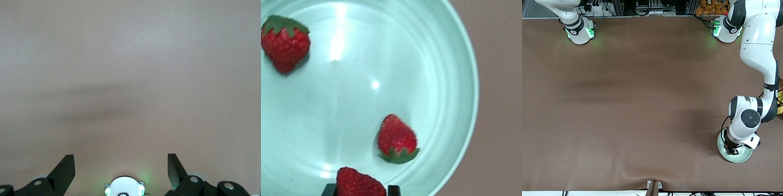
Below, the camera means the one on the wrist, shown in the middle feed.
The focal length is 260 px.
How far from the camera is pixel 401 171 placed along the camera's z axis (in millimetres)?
208

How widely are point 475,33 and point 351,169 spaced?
0.156 metres

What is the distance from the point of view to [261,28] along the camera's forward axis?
6.38 inches

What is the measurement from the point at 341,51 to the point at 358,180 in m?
0.099

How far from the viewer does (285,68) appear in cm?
17.8

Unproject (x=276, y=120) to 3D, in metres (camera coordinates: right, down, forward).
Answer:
(-0.085, 0.017, 0.185)

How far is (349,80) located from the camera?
0.654ft

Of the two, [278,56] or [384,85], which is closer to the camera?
[278,56]

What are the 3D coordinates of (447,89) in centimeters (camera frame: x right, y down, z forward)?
(4.5, -0.7, 21.4)

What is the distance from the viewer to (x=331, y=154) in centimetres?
19.6

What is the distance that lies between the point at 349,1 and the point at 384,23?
3.1cm

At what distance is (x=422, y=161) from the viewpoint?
21.1 centimetres

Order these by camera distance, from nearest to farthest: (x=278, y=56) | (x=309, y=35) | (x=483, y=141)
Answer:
1. (x=278, y=56)
2. (x=309, y=35)
3. (x=483, y=141)

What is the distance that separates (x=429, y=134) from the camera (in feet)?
0.702

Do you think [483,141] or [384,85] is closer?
[384,85]

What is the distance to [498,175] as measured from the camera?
24.1 centimetres

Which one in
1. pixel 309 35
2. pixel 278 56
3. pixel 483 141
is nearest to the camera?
pixel 278 56

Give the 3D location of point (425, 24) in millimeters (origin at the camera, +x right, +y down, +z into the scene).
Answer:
(26, -57, 205)

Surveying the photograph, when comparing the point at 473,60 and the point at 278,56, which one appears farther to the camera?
the point at 473,60

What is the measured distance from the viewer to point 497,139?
23.9 cm

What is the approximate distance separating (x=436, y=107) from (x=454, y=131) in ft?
0.077

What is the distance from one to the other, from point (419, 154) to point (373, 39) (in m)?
0.100

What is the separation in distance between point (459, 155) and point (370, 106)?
0.258 ft
